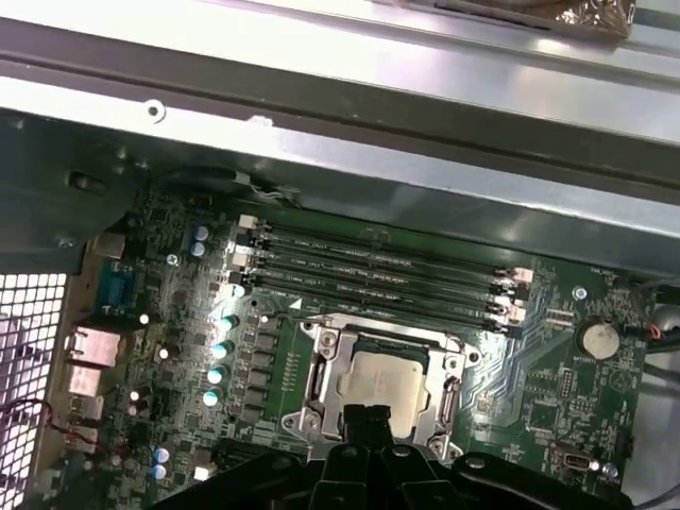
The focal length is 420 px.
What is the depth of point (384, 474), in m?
0.107
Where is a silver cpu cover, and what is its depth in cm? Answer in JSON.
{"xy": [369, 361], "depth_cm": 22.8}
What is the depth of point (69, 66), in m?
0.088
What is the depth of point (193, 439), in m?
0.236
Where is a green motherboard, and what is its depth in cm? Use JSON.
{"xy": [225, 282], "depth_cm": 23.7}
